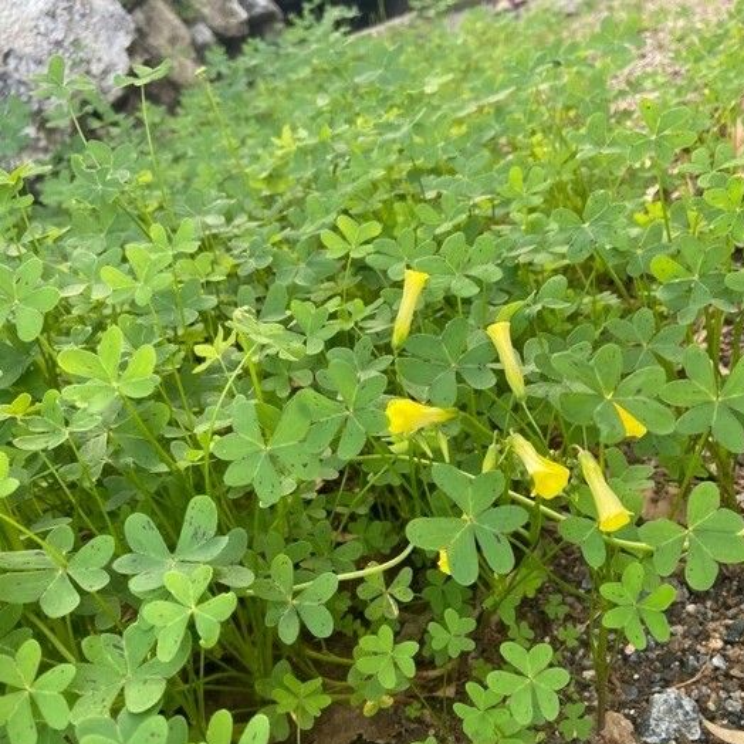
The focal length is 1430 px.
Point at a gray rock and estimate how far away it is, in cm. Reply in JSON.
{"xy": [670, 717], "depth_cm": 54.9}
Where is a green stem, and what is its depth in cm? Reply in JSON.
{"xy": [365, 570], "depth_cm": 52.7}
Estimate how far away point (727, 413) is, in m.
0.509
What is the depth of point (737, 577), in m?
0.593
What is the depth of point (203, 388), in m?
0.604
